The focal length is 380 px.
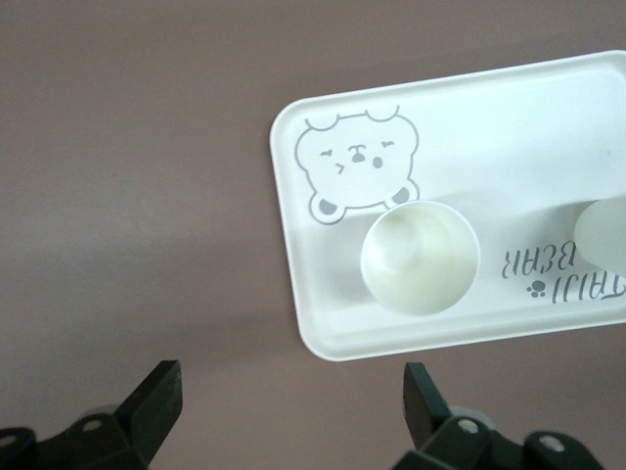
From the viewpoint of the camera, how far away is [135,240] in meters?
0.333

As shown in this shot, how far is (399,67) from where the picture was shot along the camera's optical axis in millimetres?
312

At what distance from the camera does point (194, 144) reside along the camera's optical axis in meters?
0.323

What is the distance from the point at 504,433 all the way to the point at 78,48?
502mm

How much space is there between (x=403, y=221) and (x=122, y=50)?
27.8 centimetres

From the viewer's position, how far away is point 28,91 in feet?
1.057

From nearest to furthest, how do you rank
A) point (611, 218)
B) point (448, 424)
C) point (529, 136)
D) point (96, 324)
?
point (448, 424) < point (611, 218) < point (529, 136) < point (96, 324)

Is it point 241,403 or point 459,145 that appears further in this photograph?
point 241,403

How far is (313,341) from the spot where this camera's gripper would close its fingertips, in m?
0.169

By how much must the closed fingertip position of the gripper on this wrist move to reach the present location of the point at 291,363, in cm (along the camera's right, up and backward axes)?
(-1.1, -5.0, -17.6)

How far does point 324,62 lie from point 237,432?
33.7cm

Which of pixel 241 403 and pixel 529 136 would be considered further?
pixel 241 403

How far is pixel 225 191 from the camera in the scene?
32.6 cm

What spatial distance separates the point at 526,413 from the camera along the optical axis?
339 mm

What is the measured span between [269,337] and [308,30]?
0.263 meters

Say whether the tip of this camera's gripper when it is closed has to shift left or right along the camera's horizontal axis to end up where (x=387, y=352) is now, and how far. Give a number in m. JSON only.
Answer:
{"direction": "right", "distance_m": 0.072}

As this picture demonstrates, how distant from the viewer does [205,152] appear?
32.4 cm

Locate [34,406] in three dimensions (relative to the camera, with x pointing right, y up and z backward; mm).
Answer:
(-263, -157, -352)

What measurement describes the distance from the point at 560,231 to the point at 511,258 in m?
0.048

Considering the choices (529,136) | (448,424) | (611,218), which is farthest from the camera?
(529,136)

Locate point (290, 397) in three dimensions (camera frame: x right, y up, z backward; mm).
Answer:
(-24, -143, -344)

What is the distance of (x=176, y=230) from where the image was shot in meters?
0.331

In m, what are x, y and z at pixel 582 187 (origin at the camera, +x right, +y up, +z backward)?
(0.224, 0.044, -0.317)

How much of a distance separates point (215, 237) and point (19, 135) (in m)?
0.192

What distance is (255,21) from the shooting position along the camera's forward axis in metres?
0.311

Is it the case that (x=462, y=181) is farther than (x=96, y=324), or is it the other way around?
(x=96, y=324)

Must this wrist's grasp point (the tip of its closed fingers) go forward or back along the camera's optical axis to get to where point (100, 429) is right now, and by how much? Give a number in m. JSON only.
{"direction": "back", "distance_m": 0.060}
